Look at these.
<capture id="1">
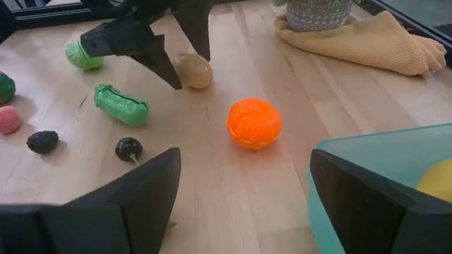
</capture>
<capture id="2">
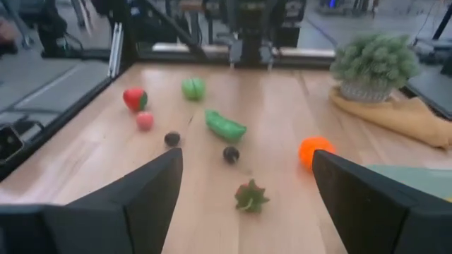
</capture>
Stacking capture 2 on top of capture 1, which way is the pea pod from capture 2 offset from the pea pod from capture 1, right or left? Right
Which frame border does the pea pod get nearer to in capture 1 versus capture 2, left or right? Left
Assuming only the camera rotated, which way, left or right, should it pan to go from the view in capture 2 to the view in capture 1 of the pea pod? Right
